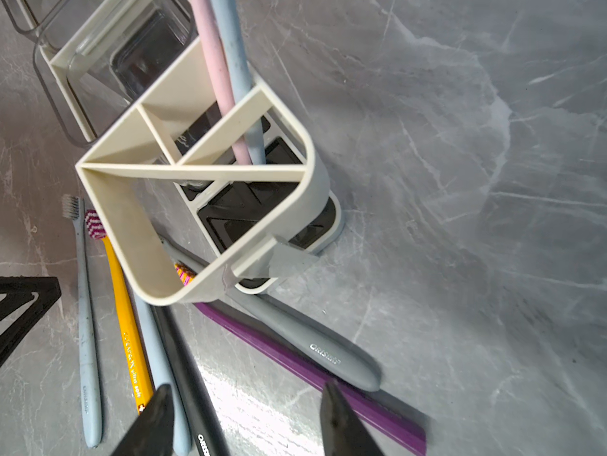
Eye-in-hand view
Question: From the camera's point of view, is the pale blue toothbrush near (231, 29) or the toothbrush holder near (120, 224) farther away?
Answer: The toothbrush holder

Question: Is the distance from the camera to point (383, 394) smaller than the distance from the camera to point (365, 16)? Return a boolean.
Answer: True

Question: What depth would a depth sensor at the camera report for point (205, 68)? (Unit: centimeters) No need to be exact.
Answer: Approximately 13 centimetres

Question: Guess how far point (116, 288) is from the lens. (Unit: centimeters) No need to be exact.
Answer: Approximately 23 centimetres

